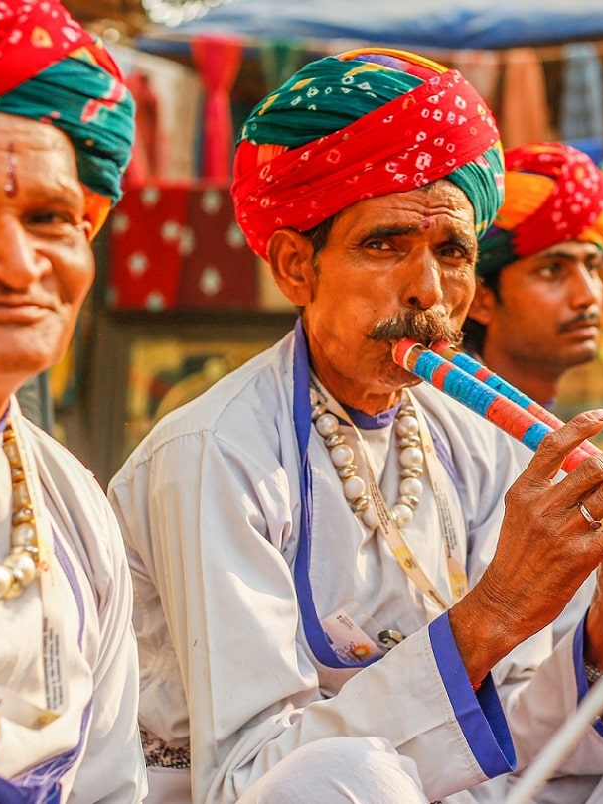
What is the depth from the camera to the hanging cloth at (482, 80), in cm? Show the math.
Edges: (496, 51), (496, 111)
True size across the line of sight ≈ 34.6 cm
Apparent size = 111 − 51 = 60 px
Focal length ≈ 1450 px
Distance from the camera = focal length × true size / apparent size = 1450 × 34.6 / 60 = 836.2 cm
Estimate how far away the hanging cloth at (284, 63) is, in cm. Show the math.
Edges: (271, 40), (271, 92)
True size across the line of sight ≈ 28.8 cm
Apparent size = 92 − 40 = 52 px
Distance from the camera = focal length × true size / apparent size = 1450 × 28.8 / 52 = 803.1 cm
